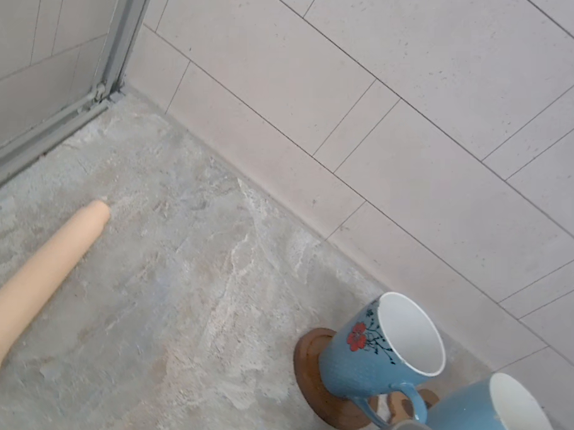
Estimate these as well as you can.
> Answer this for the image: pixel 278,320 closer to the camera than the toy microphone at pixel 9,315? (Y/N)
N
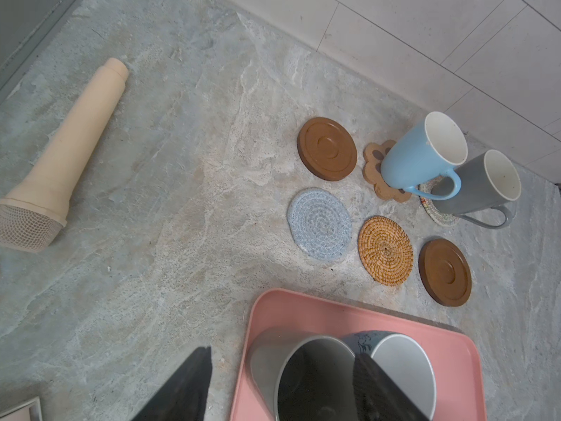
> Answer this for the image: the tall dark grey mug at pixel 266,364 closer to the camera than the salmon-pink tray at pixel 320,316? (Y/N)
Y
